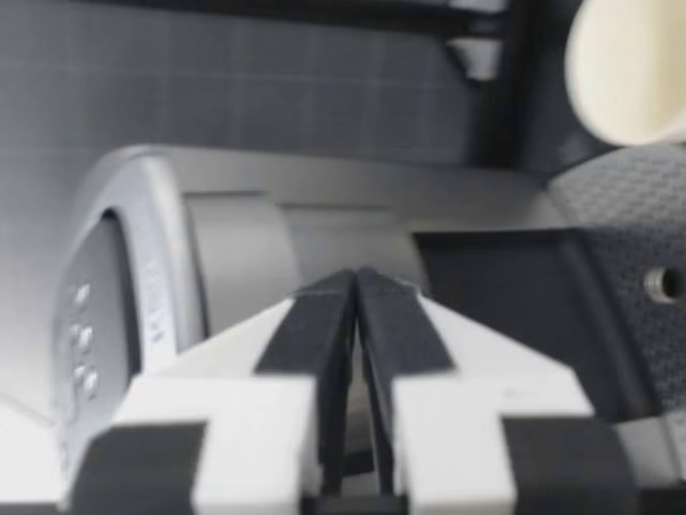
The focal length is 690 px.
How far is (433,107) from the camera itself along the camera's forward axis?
1.635ft

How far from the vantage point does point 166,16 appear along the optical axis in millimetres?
392

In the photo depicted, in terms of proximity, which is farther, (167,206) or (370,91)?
(370,91)

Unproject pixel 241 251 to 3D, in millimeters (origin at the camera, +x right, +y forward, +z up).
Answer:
(-38, 212, 1)

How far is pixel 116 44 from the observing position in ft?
1.272

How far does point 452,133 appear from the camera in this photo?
1.685ft

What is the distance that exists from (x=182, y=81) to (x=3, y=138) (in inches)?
4.16

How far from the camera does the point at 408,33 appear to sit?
1.518 feet

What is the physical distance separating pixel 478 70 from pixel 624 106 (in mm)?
189

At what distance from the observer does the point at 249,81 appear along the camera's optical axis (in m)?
0.432

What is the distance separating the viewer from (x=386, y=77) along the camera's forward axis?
1.553 ft

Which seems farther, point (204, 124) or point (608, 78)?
point (204, 124)

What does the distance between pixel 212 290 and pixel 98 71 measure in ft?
0.815

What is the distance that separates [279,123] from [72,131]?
127mm

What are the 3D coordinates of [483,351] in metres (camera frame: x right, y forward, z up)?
(0.013, 0.076, -0.011)

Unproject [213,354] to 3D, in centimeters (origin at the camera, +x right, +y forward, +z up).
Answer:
(-1.7, 7.6, -1.1)

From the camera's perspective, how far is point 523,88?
0.486 metres

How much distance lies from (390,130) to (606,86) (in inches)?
7.56

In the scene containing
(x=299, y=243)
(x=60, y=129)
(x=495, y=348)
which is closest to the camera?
(x=495, y=348)

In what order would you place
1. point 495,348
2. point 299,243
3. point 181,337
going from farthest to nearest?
1. point 299,243
2. point 181,337
3. point 495,348

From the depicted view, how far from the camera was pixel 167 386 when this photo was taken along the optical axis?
0.065 meters

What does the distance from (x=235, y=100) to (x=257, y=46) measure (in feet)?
0.118

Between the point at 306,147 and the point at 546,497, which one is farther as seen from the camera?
the point at 306,147
